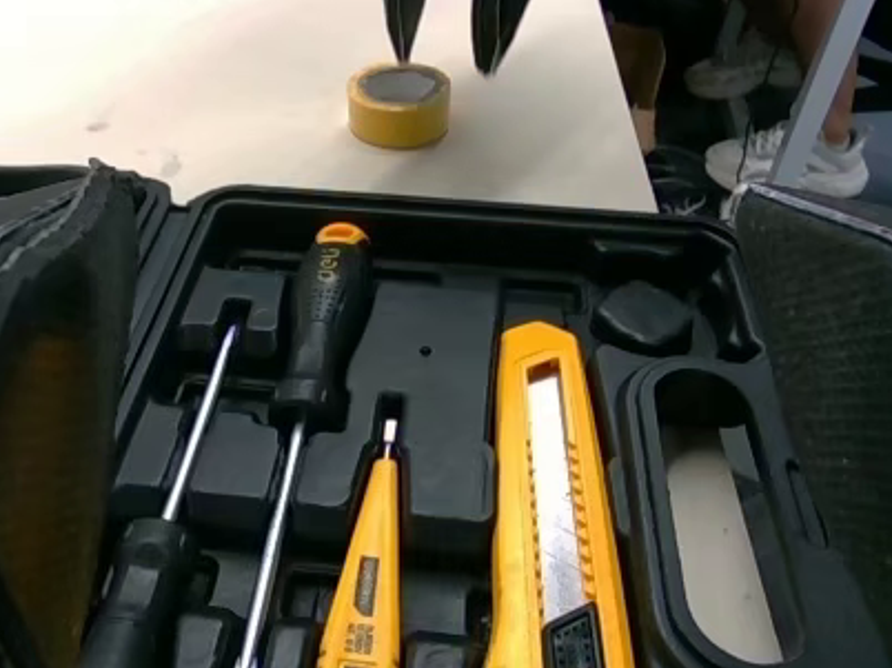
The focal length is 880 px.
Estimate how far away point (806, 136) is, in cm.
126.2
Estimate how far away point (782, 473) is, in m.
0.211
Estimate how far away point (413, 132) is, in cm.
37.7
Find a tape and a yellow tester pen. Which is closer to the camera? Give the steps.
Tape: at (398, 103), depth ≈ 37.4 cm
Yellow tester pen: at (360, 658), depth ≈ 18.7 cm
Compare the depths: 18.7 < 37.4
Answer: yellow tester pen
